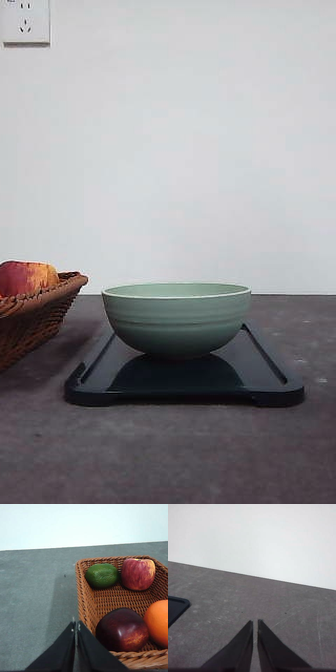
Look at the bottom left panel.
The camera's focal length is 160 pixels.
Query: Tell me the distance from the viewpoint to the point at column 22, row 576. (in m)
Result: Roughly 0.483 meters.
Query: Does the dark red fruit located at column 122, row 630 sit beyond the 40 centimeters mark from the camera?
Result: No.
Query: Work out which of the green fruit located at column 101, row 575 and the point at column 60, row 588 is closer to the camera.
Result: The green fruit located at column 101, row 575.
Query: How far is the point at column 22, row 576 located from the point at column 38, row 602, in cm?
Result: Roughly 15.9 centimeters.
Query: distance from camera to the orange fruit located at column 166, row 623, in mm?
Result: Roughly 212 millimeters.
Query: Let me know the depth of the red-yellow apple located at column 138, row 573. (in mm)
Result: Roughly 335 millimeters.
